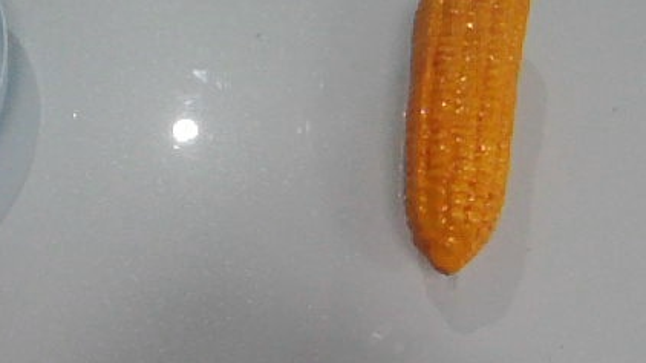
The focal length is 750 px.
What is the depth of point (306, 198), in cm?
32.0
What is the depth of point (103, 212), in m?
0.325
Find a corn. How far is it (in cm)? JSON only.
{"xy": [470, 20], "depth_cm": 30.0}
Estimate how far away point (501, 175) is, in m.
0.285
